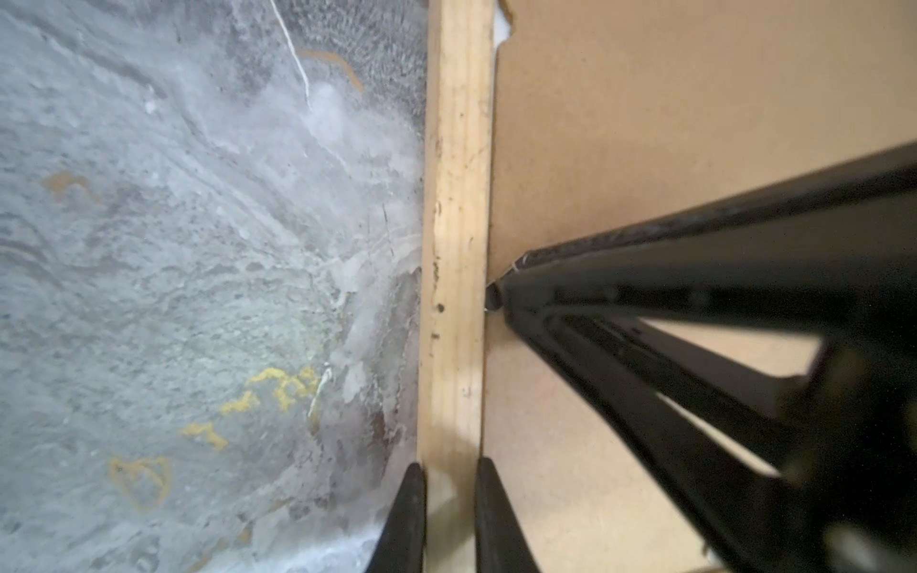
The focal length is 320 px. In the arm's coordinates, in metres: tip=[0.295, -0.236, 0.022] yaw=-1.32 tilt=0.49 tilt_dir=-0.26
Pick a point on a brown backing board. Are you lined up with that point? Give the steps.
Brown backing board: at (664, 106)
Going straight down, the gripper lands at: (446, 481)
Offset right in the image ≈ 0.079 m
Offset up in the image ≈ 0.110 m
Image right, in the arm's axes = (cos(yaw), sin(yaw)) = (cos(-1.32), sin(-1.32)) = (0.248, -0.969)
Image up, in the arm's axes = (-sin(yaw), cos(yaw)) = (0.969, 0.248)
Move = offset right × image right + offset up × image up = 0.079 × (0.248, -0.969) + 0.110 × (0.969, 0.248) = (0.126, -0.049) m
New position = tip + move = (0.295, -0.236) + (0.126, -0.049) = (0.421, -0.285) m
Distance to move = √(0.126² + (-0.049)²) = 0.135 m
Lined up (within 0.02 m)? 0.135 ≥ 0.02, so no
